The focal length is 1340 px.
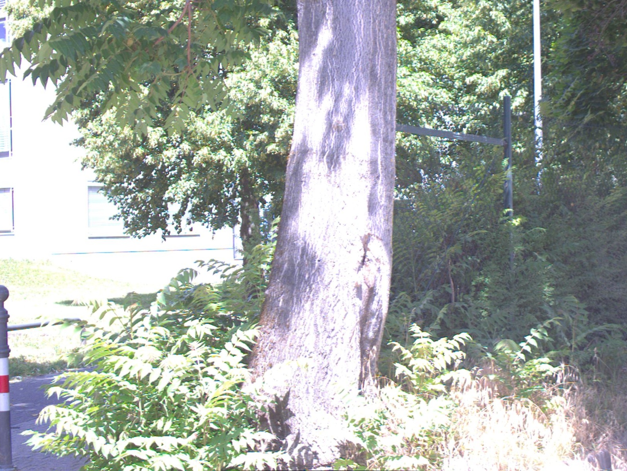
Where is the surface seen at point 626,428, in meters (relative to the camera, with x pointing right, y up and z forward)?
(1.76, -1.08, 7.56)

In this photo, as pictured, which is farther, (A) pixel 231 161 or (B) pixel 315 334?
(A) pixel 231 161

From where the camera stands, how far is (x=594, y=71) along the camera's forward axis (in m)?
15.2

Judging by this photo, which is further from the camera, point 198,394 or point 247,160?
point 247,160

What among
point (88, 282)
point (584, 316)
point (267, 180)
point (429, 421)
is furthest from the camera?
point (88, 282)

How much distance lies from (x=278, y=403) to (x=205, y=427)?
0.34m

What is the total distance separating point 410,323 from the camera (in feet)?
25.1

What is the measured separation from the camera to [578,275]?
32.1 feet

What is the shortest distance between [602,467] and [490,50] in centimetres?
1442

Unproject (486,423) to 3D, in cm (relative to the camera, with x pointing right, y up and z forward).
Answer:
(85, -92, 663)

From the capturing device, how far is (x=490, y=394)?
23.4 ft

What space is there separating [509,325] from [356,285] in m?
2.60

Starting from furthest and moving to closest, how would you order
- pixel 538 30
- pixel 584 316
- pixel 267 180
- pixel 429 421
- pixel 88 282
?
pixel 88 282 → pixel 267 180 → pixel 538 30 → pixel 584 316 → pixel 429 421

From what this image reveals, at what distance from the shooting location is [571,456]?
6807 mm

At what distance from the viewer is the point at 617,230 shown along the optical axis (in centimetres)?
1059

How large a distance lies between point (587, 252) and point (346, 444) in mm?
4218

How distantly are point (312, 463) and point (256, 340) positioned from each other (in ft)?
2.12

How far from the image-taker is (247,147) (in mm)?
21142

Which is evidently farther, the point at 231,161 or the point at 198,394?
the point at 231,161

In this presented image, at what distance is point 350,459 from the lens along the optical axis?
5930 millimetres

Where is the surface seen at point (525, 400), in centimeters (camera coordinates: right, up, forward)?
(113, -87, 714)

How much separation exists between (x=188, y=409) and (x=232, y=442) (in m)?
0.25

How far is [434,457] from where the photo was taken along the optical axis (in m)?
6.06
